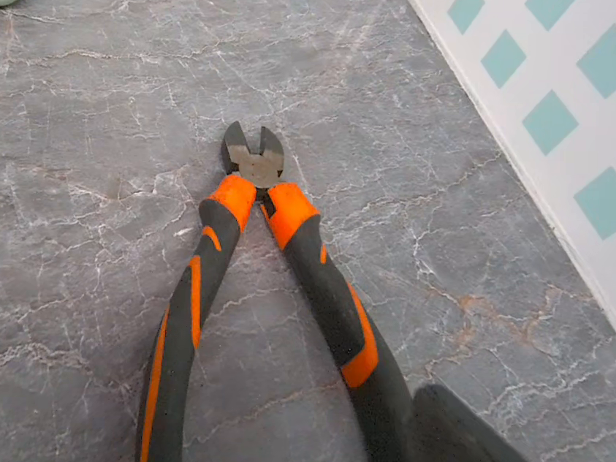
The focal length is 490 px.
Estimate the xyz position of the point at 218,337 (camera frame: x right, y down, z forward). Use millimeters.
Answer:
(-36, 37, 194)

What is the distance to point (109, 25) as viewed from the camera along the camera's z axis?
26.1cm

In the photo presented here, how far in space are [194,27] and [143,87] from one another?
67mm

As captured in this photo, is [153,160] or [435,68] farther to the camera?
[435,68]

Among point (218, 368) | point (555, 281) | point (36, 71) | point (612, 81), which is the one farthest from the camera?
point (612, 81)

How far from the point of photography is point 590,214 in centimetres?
35.9

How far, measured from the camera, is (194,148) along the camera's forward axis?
23.9cm

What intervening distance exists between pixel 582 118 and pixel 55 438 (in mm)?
347

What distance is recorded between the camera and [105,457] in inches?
6.18

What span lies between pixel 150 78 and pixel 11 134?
83 mm

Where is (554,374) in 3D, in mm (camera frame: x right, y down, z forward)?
(98, 54, 258)

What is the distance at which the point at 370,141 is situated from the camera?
0.297 m

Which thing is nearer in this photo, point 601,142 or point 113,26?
point 113,26

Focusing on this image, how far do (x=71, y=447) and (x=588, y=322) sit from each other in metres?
0.242

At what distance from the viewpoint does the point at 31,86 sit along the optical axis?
21.4 centimetres

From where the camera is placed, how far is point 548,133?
1.248 feet

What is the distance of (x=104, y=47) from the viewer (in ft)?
0.816

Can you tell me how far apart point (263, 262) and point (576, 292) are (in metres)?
0.164

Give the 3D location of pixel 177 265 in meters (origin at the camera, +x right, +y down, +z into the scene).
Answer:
(-0.055, 0.013, 0.201)

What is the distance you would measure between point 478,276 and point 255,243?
11.2cm

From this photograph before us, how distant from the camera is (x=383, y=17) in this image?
0.382 meters

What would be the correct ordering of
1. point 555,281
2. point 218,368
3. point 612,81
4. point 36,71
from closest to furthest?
point 218,368, point 36,71, point 555,281, point 612,81
